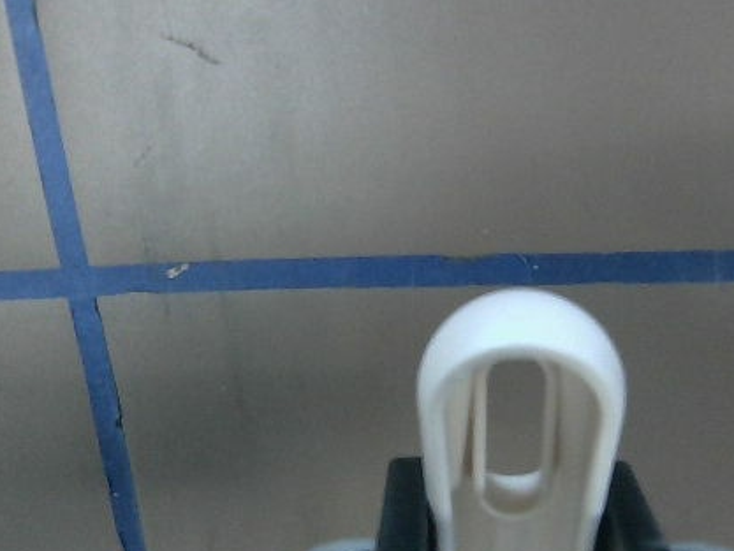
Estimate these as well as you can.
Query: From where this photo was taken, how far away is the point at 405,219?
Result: 246 millimetres
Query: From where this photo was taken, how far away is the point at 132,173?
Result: 264 millimetres
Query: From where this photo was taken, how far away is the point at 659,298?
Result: 233 millimetres
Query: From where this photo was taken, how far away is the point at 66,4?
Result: 258 millimetres
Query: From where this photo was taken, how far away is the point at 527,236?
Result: 239 millimetres
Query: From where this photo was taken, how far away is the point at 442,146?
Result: 240 millimetres
